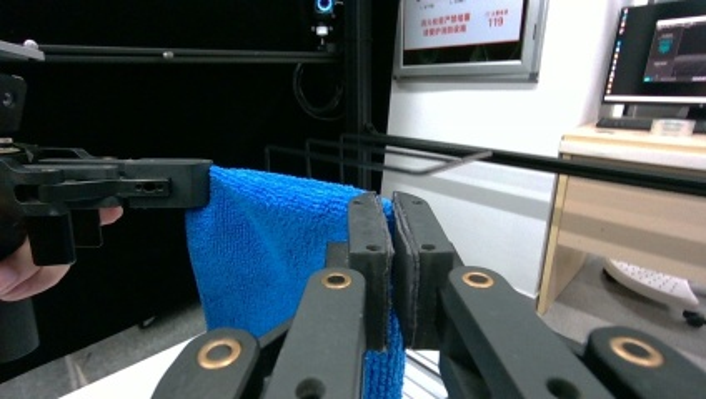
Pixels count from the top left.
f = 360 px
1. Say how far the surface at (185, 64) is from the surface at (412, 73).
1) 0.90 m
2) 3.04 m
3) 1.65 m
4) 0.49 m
1
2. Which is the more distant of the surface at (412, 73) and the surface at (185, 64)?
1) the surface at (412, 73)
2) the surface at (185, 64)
1
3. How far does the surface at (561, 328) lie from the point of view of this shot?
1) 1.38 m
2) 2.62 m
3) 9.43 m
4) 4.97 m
1
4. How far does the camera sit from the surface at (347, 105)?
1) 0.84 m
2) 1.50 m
2
